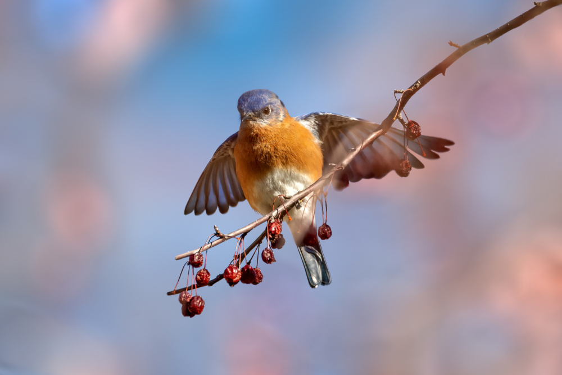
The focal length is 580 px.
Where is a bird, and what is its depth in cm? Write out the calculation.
Pixel: (297, 166)
Endpoints: (198, 181), (452, 143)
Size in the image = √((452 − 198)² + (181 − 143)²) = 257 px
True size ≈ 15.5 cm
Distance from the camera = focal length × true size ÷ size in the image = 580 × 15.5 ÷ 257 = 35.0 cm
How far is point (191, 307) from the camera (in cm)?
22.6
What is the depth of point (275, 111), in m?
0.350
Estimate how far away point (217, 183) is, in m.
0.418
